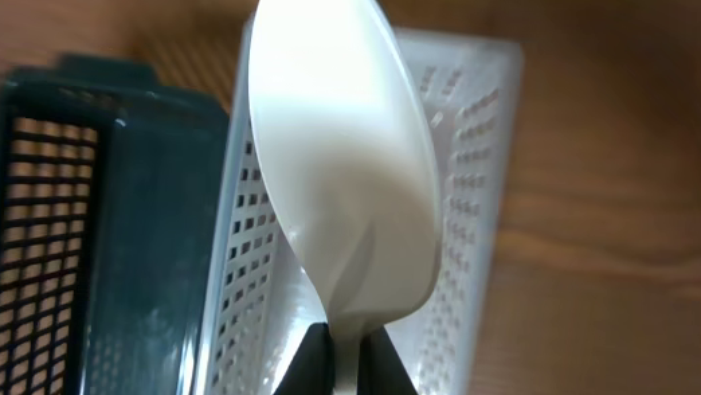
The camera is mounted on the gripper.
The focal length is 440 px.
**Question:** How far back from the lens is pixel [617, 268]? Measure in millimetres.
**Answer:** 276

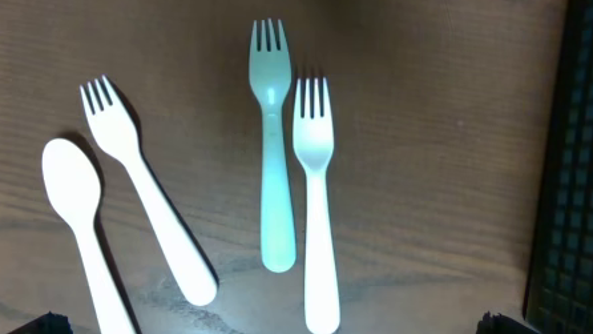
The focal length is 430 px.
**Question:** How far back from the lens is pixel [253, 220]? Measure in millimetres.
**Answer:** 276

